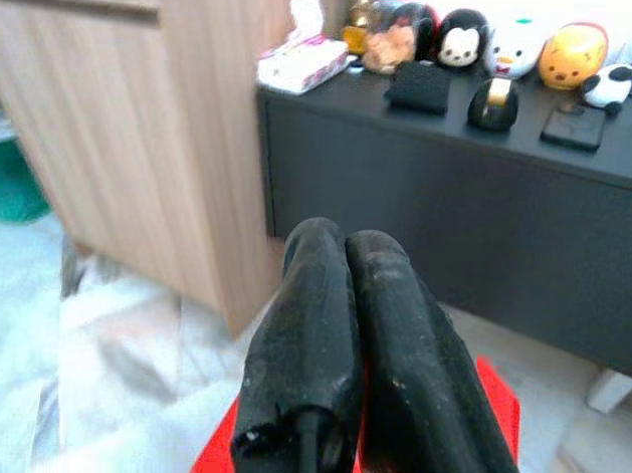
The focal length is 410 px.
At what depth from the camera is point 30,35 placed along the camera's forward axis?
68.5 cm

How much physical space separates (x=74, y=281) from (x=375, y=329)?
1219mm

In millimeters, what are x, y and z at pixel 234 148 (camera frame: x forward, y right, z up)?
(725, -147, 159)

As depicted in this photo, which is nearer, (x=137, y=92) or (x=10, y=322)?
(x=137, y=92)

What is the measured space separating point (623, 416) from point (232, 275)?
2.866 ft

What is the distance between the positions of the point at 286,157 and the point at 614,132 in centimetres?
53.7

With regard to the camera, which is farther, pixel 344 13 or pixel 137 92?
pixel 344 13

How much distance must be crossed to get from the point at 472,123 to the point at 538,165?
12.0 cm

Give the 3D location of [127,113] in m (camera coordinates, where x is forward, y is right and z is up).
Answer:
(0.674, -0.319, 0.206)

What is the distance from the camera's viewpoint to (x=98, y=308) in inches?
39.98

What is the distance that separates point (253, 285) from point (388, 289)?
90.7 cm

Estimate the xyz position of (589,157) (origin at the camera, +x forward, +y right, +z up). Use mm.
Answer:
(552, 377, 109)

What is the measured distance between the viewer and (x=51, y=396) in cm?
84.7

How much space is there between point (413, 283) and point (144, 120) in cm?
69.1

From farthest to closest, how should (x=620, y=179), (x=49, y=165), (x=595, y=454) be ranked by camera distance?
(x=49, y=165), (x=595, y=454), (x=620, y=179)

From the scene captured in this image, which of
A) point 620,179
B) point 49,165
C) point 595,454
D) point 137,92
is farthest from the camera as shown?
point 49,165

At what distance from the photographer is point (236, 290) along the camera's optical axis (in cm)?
89.6

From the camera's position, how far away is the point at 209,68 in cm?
61.3

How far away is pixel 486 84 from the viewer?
599 millimetres

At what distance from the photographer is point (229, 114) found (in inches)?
26.91

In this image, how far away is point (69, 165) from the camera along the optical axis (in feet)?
2.862

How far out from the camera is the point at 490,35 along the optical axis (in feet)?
2.586

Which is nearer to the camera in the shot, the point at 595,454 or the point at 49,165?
the point at 595,454
